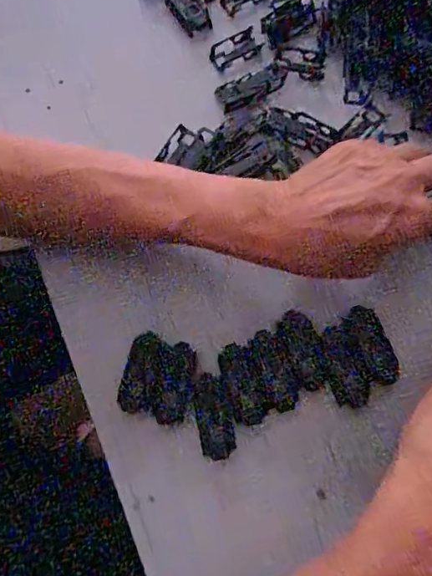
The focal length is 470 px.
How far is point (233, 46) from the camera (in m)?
0.37
